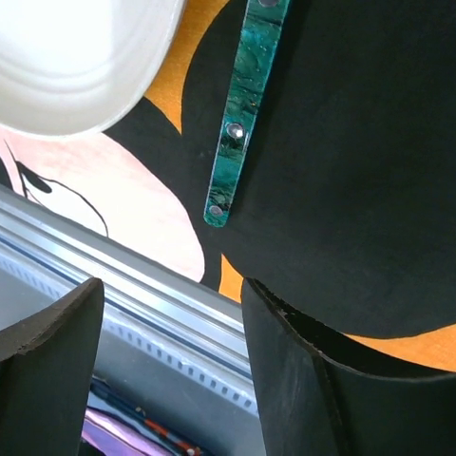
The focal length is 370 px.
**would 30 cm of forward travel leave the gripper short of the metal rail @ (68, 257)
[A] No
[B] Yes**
[A] No

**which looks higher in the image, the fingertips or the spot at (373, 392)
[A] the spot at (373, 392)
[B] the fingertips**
[B] the fingertips

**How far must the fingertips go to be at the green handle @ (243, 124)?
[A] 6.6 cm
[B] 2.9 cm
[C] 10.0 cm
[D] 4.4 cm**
[A] 6.6 cm

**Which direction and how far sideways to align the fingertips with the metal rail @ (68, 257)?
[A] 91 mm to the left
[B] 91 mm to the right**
[A] 91 mm to the left

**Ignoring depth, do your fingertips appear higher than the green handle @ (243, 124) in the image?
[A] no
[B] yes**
[A] no

